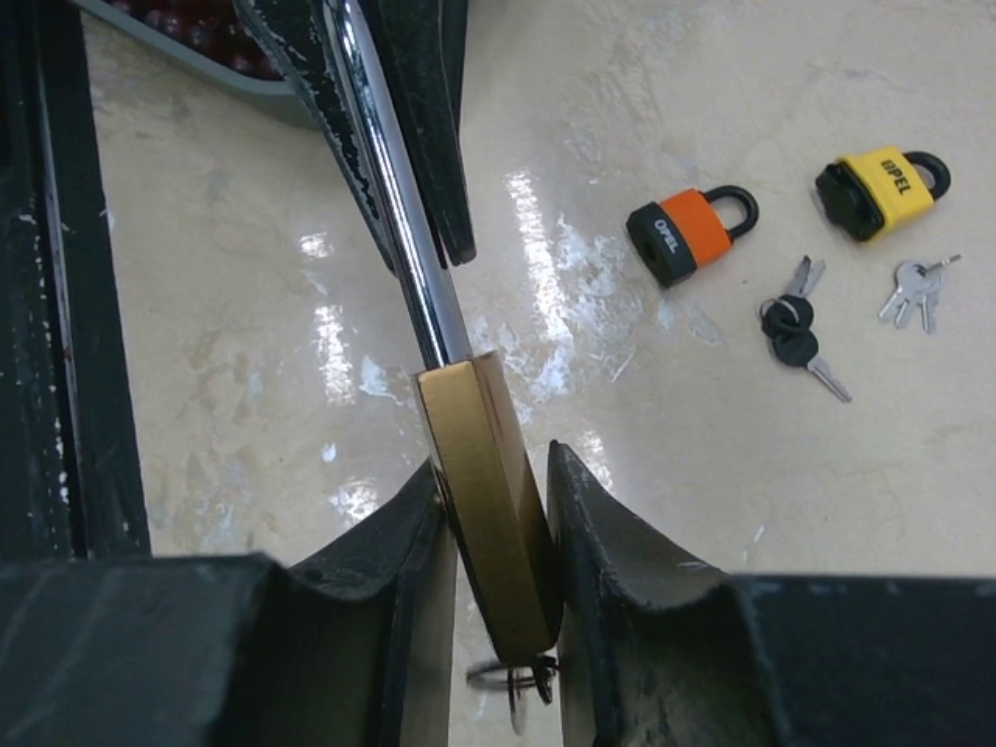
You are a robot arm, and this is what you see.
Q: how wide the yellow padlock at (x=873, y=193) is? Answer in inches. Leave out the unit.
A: 1.7
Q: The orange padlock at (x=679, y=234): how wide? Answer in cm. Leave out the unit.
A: 4.1
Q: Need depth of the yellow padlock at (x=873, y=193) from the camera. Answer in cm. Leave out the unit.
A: 32.4
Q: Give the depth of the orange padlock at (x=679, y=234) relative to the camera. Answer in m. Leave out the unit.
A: 0.331
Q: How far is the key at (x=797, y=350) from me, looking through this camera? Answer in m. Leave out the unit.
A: 0.332
